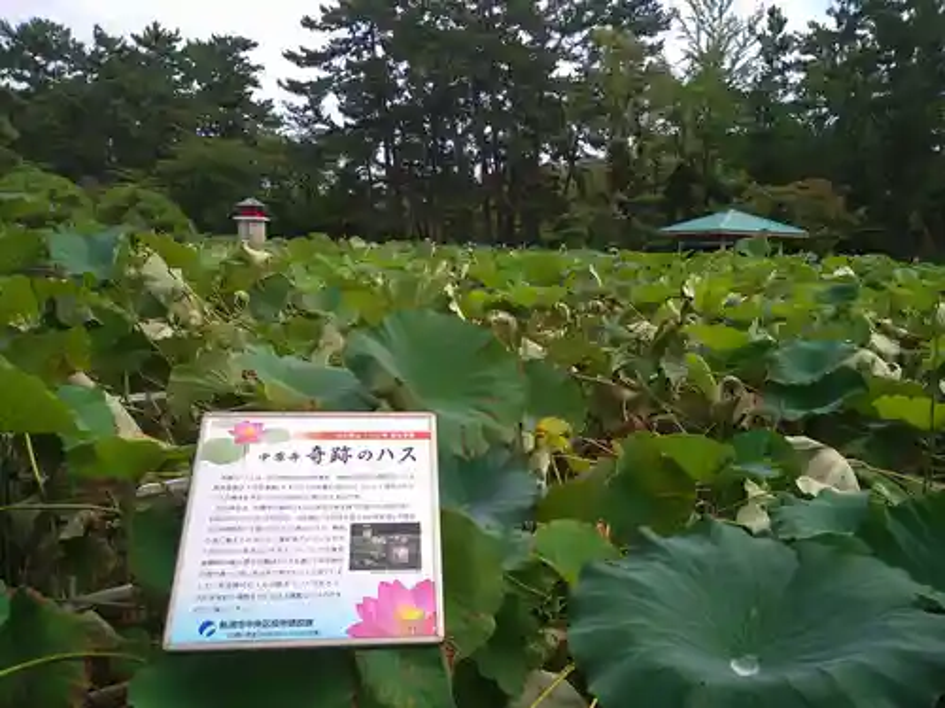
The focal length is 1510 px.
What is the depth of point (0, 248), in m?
5.521
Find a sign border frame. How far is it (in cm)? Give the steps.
Position in the image: (309, 640)
Edge pixels: (172, 584), (437, 523)
Apparent span = √((437 - 172)² + (584 - 523)²) = 272 px
Real span ≈ 48.7 cm
Depth = focal length × real span / apparent span = 1510 × 48.7 / 272 = 270.4 cm
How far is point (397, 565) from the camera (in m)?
2.842
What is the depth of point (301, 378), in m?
3.706
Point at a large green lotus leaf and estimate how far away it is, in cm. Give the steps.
Position in the image: (443, 376)
Edge pixels: (358, 331), (520, 418)
Apparent span = √((520 - 358)² + (418 - 331)²) = 184 px
Real span ≈ 46.6 cm
Depth = focal length × real span / apparent span = 1510 × 46.6 / 184 = 382.4 cm
